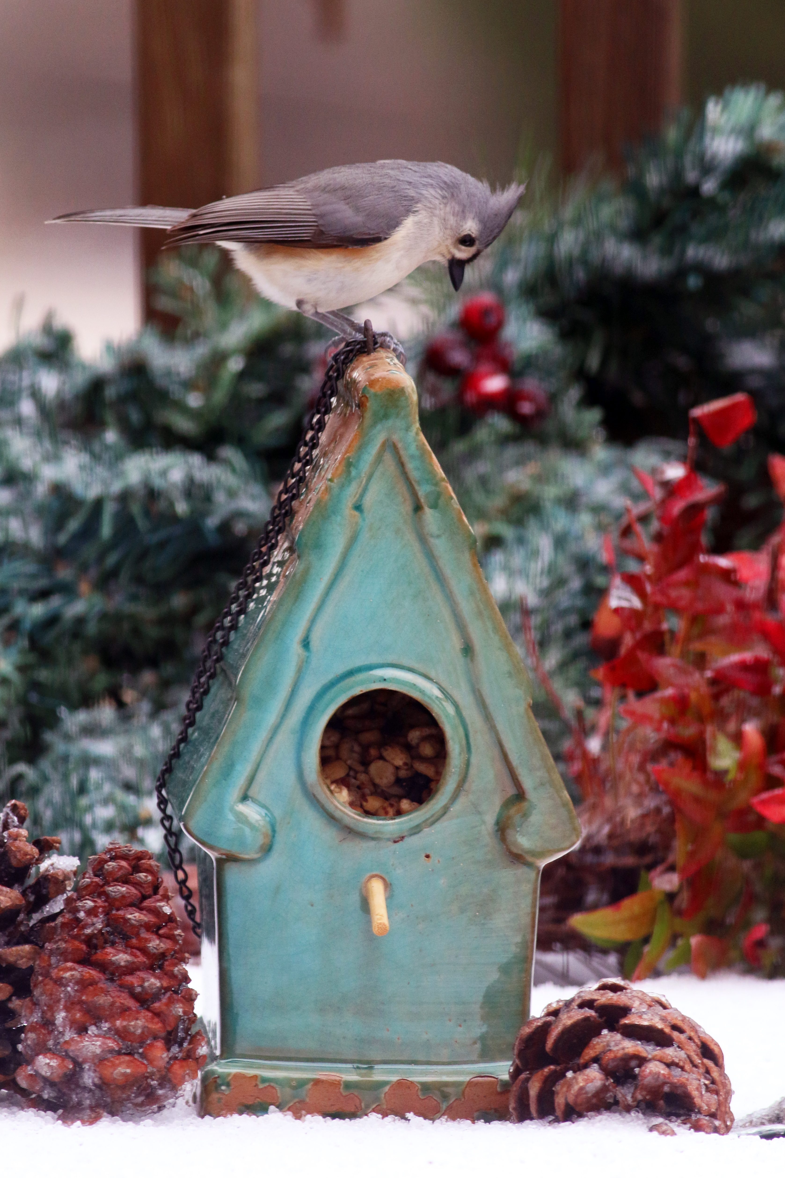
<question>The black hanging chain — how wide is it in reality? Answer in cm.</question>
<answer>Around 0.5 centimeters</answer>
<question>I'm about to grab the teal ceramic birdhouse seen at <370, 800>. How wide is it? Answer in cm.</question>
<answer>Around 12.4 centimeters</answer>
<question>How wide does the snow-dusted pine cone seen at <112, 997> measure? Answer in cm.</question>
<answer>Around 4.8 centimeters</answer>
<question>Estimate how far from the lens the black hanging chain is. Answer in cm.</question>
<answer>Around 58.1 centimeters</answer>
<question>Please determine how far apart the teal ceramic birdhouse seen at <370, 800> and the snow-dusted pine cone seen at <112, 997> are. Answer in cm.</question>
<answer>Around 10.0 centimeters</answer>
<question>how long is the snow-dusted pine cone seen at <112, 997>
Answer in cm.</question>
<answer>Around 8.1 centimeters</answer>
